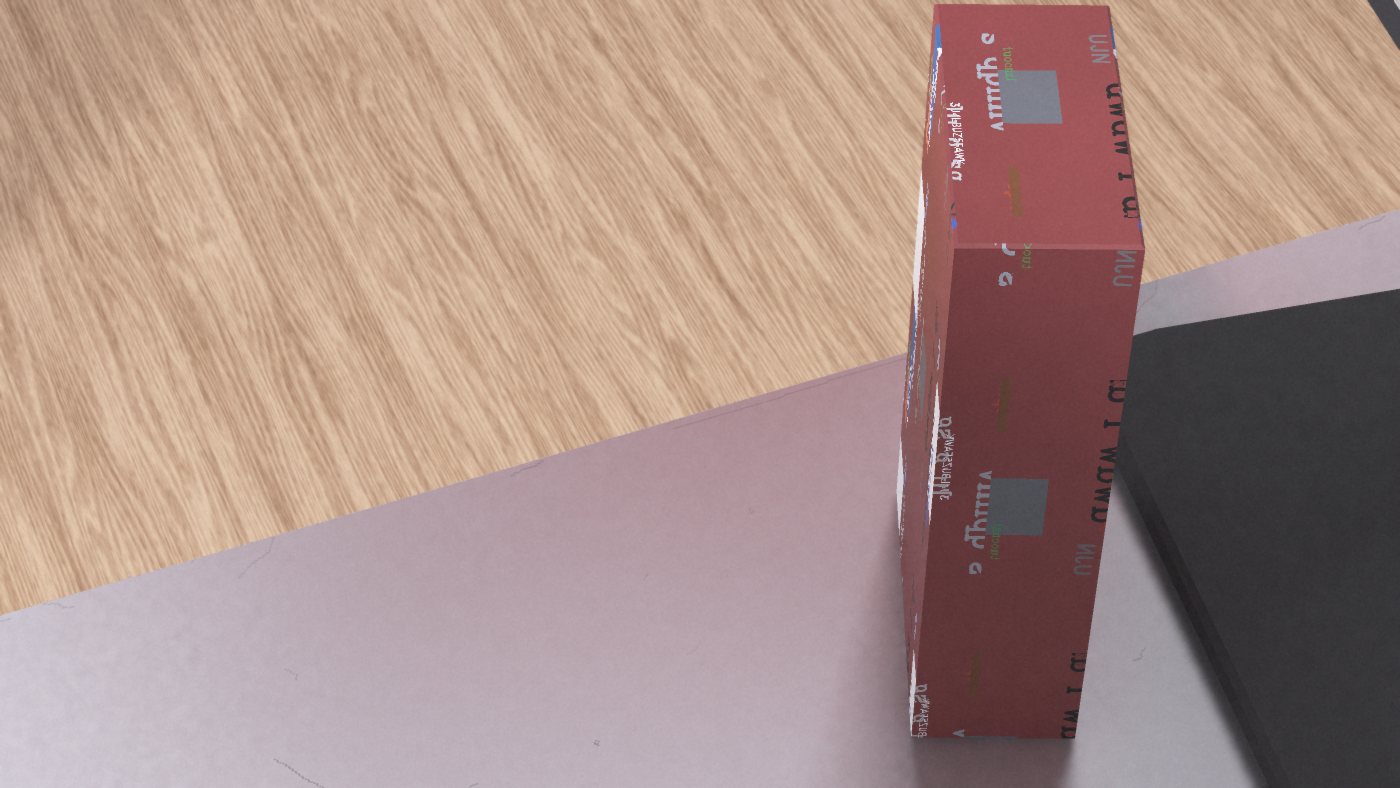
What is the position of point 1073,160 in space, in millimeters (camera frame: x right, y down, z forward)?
(82, -51, 703)

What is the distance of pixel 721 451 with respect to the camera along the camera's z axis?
86.9 cm

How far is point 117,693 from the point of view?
80.5cm

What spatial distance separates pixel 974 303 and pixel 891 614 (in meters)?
0.15

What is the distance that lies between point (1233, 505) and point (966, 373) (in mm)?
160

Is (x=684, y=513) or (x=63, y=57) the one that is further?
(x=63, y=57)

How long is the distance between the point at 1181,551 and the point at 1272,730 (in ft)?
0.20

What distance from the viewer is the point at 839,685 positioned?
0.81m

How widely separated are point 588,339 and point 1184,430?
3.524 ft

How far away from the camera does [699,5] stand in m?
2.15

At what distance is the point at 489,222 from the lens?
6.536 ft

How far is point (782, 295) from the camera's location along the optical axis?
6.388ft

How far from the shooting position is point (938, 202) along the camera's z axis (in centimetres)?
72.6

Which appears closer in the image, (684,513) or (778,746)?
(778,746)

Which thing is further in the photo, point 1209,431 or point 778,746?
point 1209,431

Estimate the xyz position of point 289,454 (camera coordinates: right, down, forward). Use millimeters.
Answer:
(-236, 35, 1846)

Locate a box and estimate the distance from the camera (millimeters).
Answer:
(1014,365), 707 millimeters

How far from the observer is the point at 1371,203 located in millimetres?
2014
